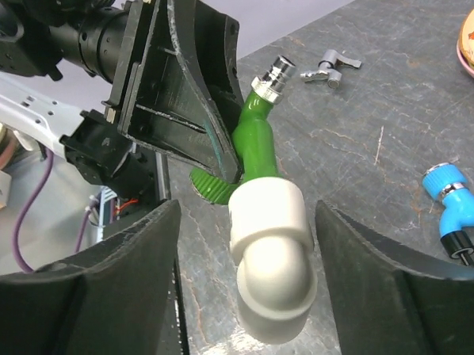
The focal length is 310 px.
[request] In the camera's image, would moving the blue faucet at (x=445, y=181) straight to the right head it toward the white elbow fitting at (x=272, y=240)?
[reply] No
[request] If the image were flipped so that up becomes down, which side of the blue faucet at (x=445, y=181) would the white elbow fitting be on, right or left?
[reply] Left
